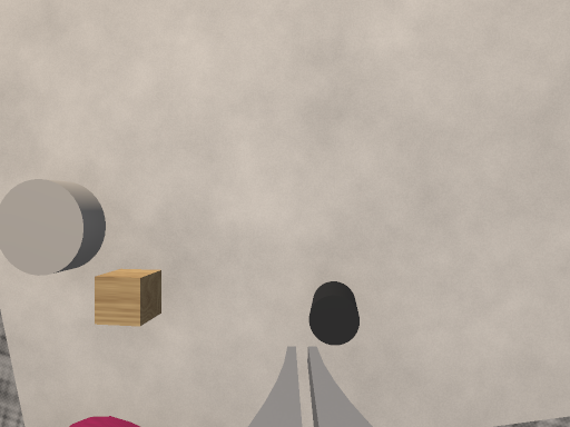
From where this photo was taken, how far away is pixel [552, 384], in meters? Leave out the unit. 0.195
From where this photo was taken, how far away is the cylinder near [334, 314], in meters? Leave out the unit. 0.175
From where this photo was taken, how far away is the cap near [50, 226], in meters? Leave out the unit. 0.206
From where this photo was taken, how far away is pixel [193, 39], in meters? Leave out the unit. 0.215
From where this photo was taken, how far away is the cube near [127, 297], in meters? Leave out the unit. 0.196
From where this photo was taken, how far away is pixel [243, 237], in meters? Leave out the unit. 0.214
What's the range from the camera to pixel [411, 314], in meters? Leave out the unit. 0.203
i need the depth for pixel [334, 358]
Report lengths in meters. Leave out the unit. 0.209
